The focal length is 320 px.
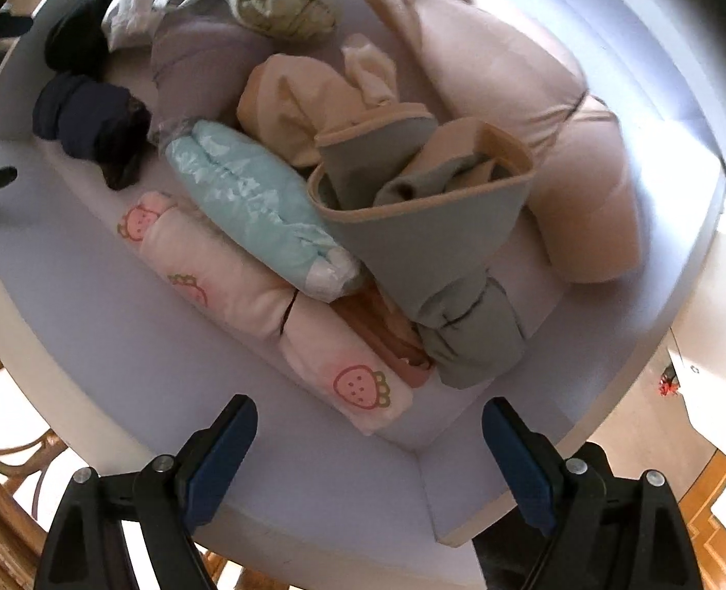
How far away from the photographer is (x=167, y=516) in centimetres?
4.7

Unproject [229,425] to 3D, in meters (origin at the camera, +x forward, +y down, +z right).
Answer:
(0.088, 0.040, -0.042)

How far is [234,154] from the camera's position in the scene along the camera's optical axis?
110mm

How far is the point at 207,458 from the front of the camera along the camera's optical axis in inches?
2.81

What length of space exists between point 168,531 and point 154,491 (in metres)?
0.015

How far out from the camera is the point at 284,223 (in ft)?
0.359

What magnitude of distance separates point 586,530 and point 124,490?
111mm

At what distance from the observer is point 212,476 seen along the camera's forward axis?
0.071 meters

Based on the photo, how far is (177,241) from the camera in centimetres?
12.5

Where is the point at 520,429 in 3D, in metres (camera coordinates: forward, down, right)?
(0.085, 0.042, 0.049)

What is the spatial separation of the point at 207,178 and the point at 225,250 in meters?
0.032

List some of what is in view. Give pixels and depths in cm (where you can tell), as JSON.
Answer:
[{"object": "beige garment", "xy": [525, 121]}, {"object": "open pale lilac drawer", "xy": [118, 357]}, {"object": "grey-green garment", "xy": [428, 238]}, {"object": "mint roll", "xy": [257, 213], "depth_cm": 10.9}, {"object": "pink strawberry-print roll", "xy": [345, 368], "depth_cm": 13.2}]

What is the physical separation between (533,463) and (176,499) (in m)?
0.094

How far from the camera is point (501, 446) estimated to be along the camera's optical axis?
0.300 ft

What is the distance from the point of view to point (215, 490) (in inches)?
2.81
